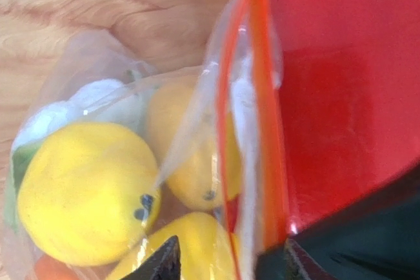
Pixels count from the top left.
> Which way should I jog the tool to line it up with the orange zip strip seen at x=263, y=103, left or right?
Right.
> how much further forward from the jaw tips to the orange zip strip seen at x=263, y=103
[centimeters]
~6.0 cm.
